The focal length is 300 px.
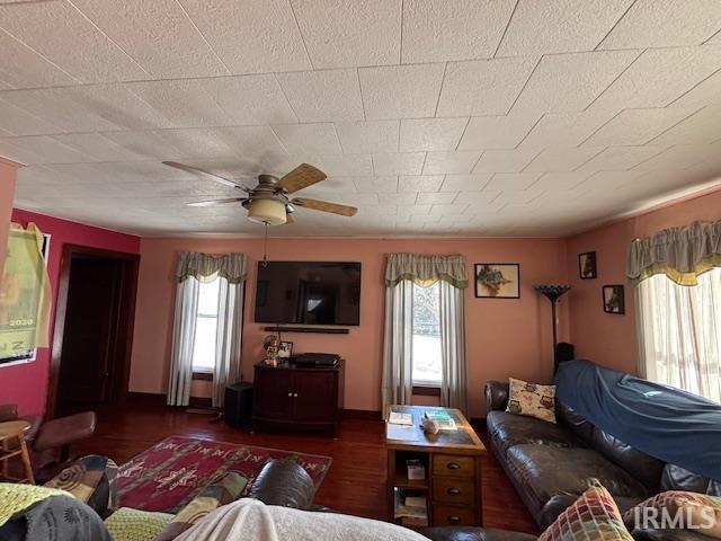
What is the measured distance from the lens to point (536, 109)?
4.44 feet

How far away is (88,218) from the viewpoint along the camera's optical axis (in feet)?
11.4

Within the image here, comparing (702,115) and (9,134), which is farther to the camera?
(9,134)

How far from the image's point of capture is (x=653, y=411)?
1996 mm

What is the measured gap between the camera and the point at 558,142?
163 cm

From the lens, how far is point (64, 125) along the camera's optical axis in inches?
61.5

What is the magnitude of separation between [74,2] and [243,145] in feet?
2.78

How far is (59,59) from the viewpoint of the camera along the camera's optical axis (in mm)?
1114

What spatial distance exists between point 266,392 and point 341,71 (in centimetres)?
349

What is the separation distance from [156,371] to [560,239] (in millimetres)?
5862

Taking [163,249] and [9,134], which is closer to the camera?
[9,134]

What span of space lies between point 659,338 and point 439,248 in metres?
2.30

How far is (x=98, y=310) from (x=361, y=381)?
3900 millimetres

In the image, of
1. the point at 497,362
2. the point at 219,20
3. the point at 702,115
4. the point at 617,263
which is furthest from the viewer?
the point at 497,362

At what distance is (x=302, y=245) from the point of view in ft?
14.2

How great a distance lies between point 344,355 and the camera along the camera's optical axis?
412cm

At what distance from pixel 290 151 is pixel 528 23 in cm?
125

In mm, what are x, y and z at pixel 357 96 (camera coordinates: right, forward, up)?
(-12, 1290, 736)

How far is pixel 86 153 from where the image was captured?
6.14 ft

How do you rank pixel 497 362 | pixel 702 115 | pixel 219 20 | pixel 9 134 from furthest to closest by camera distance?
1. pixel 497 362
2. pixel 9 134
3. pixel 702 115
4. pixel 219 20

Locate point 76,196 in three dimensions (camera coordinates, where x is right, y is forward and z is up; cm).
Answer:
(-252, 271, 65)

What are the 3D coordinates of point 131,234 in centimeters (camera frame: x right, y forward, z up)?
(-335, 446, 52)

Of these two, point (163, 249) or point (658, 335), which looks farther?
point (163, 249)
